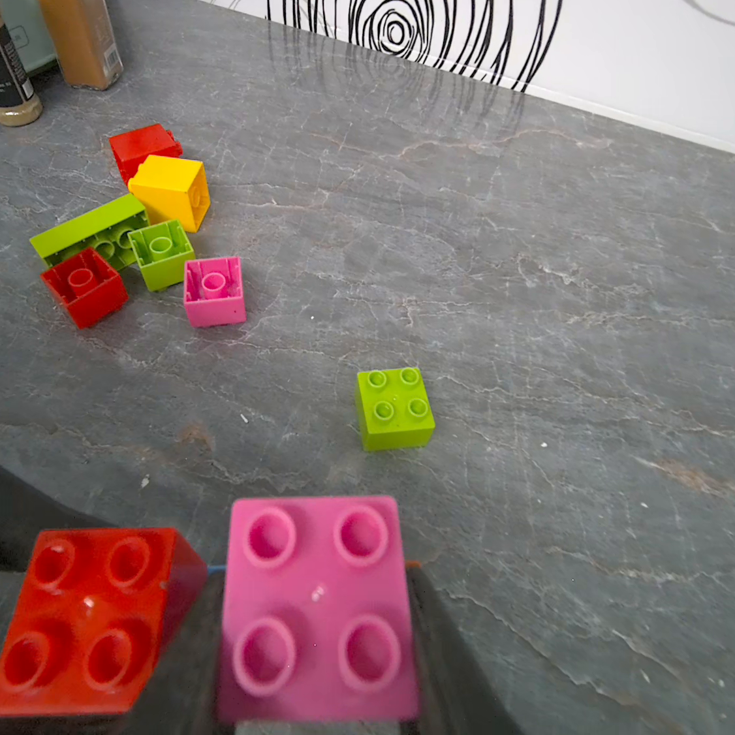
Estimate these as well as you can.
Along the hand's own axes, what displacement gets it to the yellow square brick at (167,185)? Reply in plain English.
The three-part move needed to put the fingertips on the yellow square brick at (167,185) is 97 millimeters to the left, 46 millimeters up and 232 millimeters forward.
Sighting down the gripper, is the square lime brick at (393,407) within 20 millimeters of that line? Write 1 for yes and 0 for no.
0
Determine how far the end effector tips are from the pink brick at (315,603). Reply in plain English.
From the end effector fingertips to the pink brick at (315,603) it is 25 millimeters.
